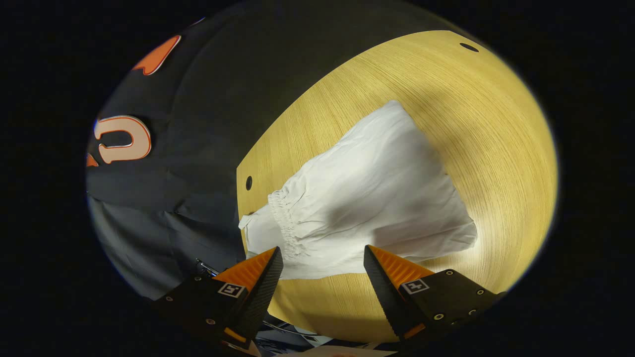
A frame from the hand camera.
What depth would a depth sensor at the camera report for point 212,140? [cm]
39.0 cm
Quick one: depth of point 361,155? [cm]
21.4 cm
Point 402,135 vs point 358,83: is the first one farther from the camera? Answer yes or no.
No
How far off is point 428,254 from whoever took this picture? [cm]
13.4 cm
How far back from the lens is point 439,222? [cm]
13.1 cm
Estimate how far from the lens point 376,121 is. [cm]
19.8 cm
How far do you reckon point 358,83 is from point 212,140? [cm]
43.7 cm
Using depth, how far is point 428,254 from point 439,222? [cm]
4.5 cm
